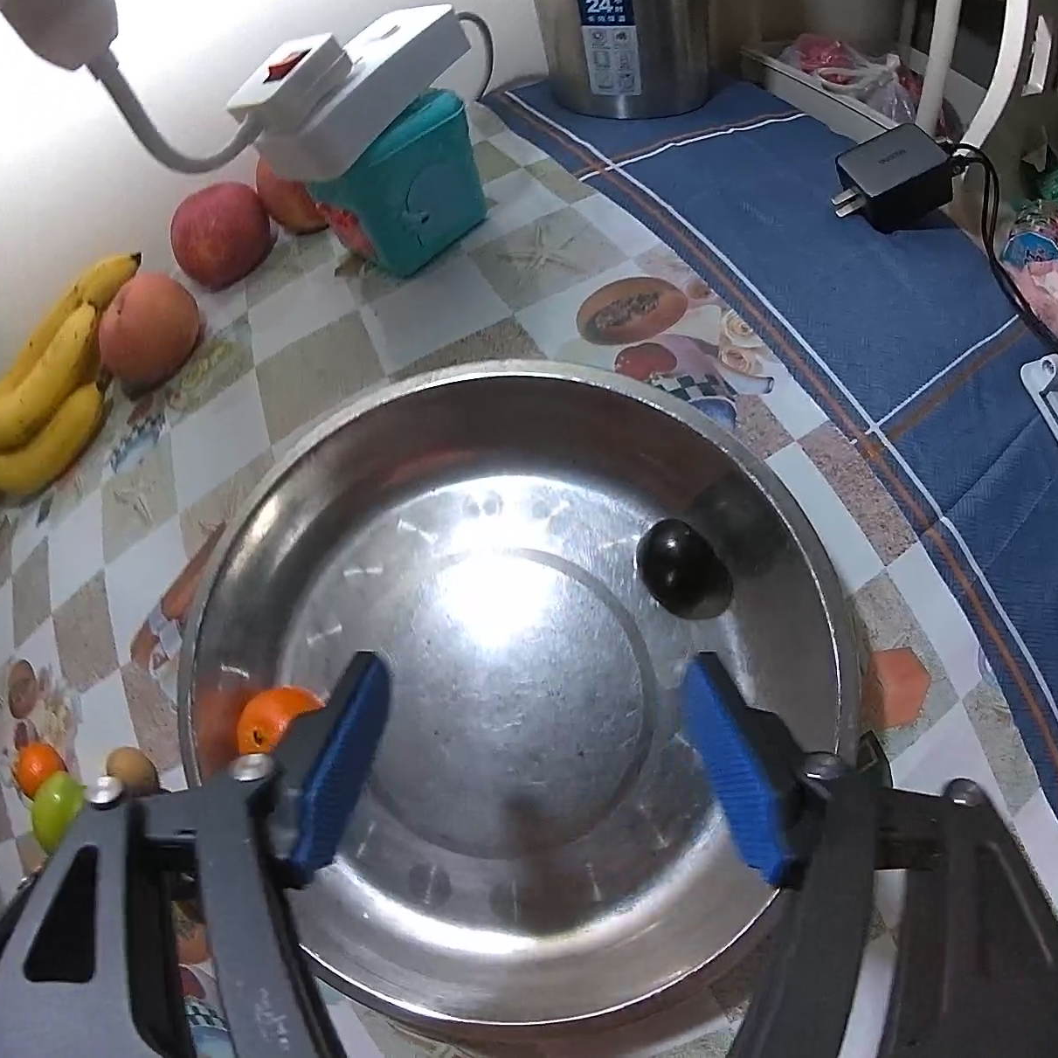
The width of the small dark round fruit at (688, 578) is 2.5 cm.
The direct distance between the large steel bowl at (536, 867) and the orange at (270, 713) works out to 10.5 cm.
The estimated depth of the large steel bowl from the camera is 15.6 cm.
